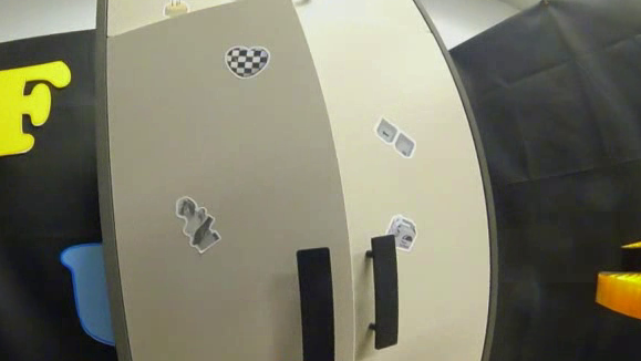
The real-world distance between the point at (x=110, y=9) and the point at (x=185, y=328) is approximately 53 cm.
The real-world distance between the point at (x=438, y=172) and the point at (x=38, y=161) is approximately 92 cm.
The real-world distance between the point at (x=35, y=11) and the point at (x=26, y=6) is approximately 8 cm.
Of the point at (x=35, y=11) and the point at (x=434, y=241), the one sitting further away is the point at (x=35, y=11).
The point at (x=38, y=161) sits 70 cm from the camera.
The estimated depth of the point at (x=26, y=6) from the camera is 84 cm.
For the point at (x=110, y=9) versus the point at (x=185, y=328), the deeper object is the point at (x=110, y=9).
